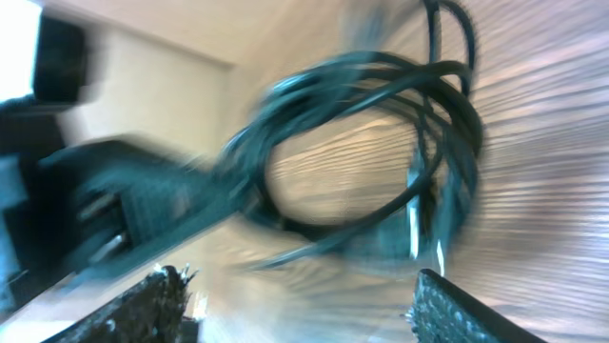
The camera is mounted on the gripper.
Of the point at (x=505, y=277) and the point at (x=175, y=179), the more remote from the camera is the point at (x=505, y=277).
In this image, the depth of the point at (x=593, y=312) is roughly 164 millimetres.
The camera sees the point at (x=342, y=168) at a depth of 384 millimetres.
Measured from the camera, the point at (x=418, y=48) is 303 millimetres away.
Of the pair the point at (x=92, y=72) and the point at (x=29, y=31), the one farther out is the point at (x=92, y=72).
